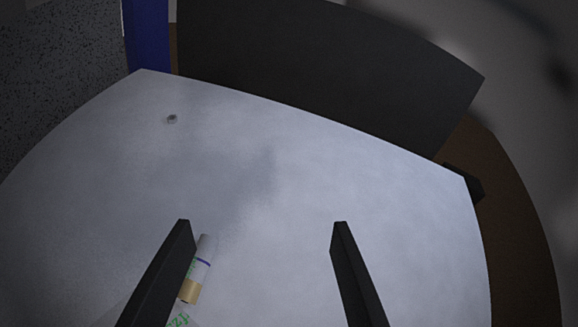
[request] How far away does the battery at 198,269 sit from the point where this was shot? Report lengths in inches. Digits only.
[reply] 6.6
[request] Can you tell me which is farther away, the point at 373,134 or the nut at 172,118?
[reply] point at 373,134
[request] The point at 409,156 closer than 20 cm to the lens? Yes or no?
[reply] No.
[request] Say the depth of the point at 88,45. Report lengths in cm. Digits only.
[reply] 30.1
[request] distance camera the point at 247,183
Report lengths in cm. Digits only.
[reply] 27.2
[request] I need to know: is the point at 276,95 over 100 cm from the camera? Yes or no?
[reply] No.
